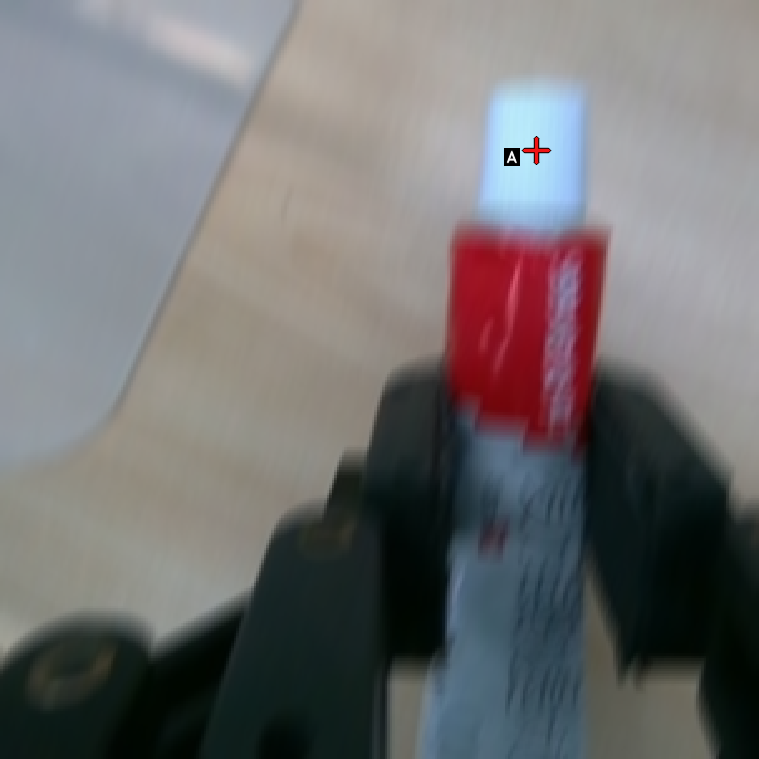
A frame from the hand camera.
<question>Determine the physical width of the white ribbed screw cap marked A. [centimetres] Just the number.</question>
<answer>1.4</answer>
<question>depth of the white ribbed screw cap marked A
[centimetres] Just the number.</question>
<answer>9.2</answer>
